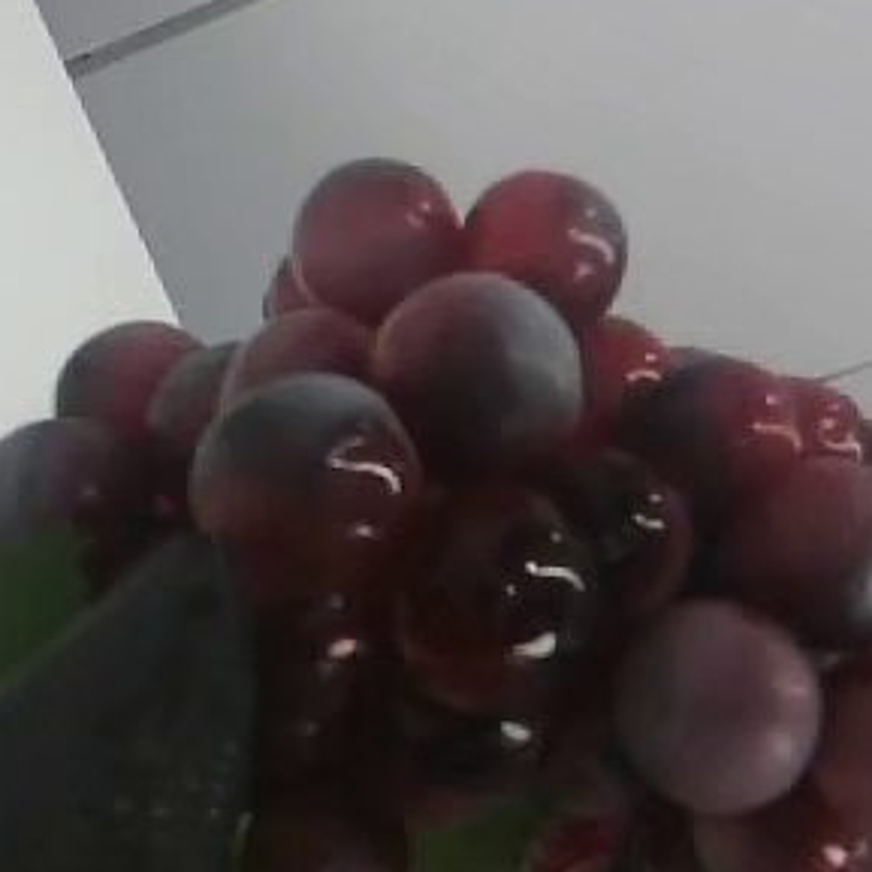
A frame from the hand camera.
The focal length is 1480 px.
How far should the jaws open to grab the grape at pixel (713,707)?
1.9 cm.
